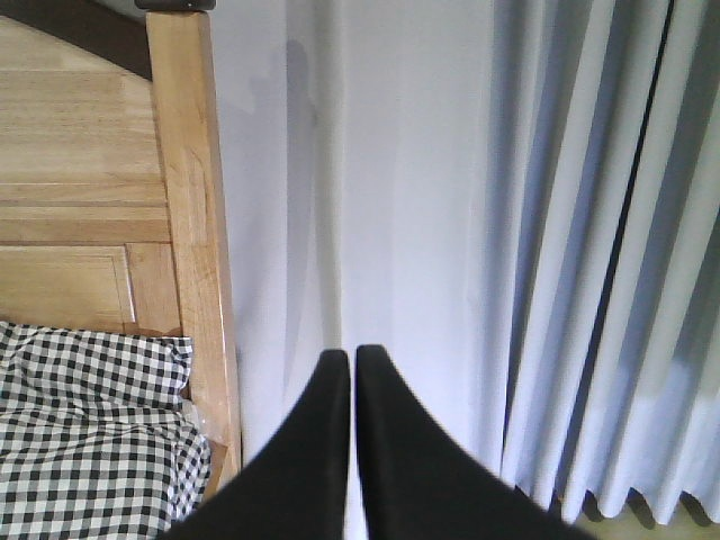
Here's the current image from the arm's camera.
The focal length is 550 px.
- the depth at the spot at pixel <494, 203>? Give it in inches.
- Approximately 36.1 in.
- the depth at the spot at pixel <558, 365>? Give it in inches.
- Approximately 41.7 in.
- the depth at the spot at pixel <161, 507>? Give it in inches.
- Approximately 23.7 in.
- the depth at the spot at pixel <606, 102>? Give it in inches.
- Approximately 35.3 in.
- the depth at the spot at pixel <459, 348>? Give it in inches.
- Approximately 35.1 in.
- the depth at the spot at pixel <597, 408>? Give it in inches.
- Approximately 41.7 in.
